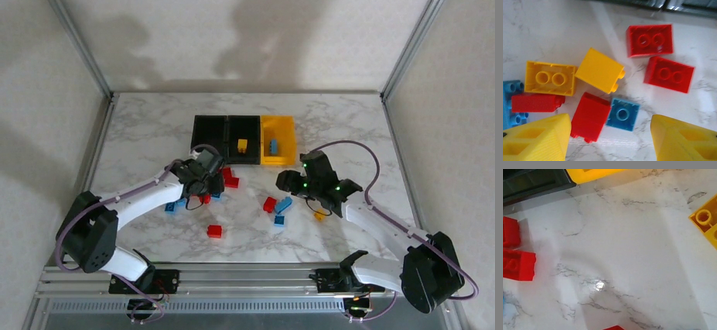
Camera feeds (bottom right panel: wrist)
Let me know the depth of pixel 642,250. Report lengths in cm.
20.4
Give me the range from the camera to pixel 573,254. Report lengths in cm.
23.9
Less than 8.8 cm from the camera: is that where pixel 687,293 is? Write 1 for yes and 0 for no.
0
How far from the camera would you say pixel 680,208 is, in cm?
19.2
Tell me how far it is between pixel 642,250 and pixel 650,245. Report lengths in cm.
0.8
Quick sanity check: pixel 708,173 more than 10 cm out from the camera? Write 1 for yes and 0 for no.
1
